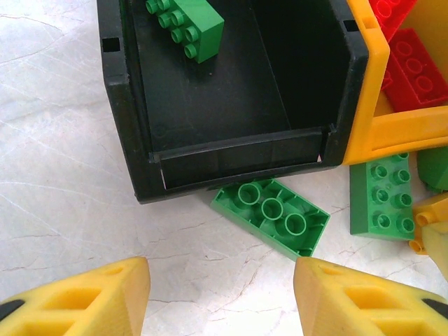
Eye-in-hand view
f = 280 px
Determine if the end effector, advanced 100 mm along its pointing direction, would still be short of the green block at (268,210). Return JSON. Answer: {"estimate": false}
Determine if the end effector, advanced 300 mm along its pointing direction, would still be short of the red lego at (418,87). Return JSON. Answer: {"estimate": false}
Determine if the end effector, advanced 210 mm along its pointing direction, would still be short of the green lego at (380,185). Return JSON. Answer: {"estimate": false}
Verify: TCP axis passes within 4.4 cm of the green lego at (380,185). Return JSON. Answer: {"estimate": false}
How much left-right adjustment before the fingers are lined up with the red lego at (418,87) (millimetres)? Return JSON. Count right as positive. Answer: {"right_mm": 145}
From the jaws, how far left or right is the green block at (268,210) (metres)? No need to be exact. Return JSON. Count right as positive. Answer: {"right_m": 0.03}
